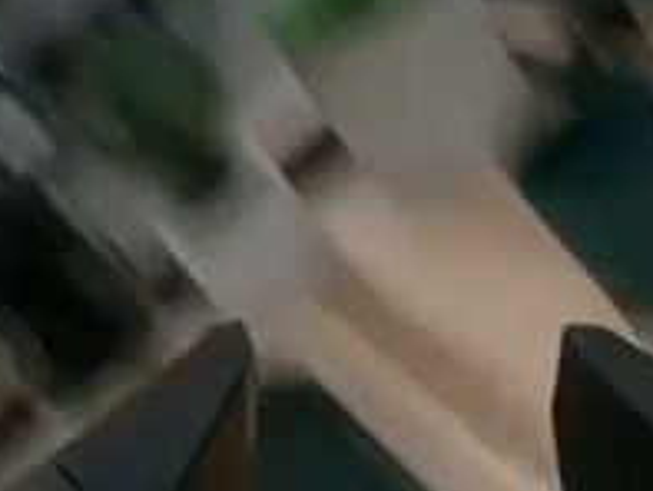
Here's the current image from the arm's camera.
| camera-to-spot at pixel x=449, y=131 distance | 72cm |
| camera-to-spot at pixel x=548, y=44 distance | 75cm |
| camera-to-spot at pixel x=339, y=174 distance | 78cm |
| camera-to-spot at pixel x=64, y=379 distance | 77cm |
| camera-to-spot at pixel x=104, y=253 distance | 79cm |
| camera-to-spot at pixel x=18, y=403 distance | 77cm |
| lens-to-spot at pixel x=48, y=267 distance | 76cm |
